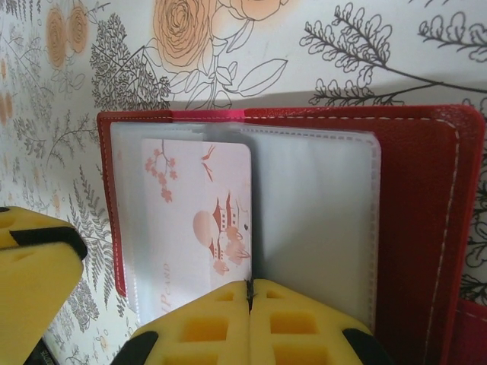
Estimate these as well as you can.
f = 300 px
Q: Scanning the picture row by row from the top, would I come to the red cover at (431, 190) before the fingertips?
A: Yes.
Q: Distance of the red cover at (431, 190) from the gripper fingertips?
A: 6.0 cm from the fingertips.
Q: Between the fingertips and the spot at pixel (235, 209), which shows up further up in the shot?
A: In the shot, the spot at pixel (235, 209) appears further up.
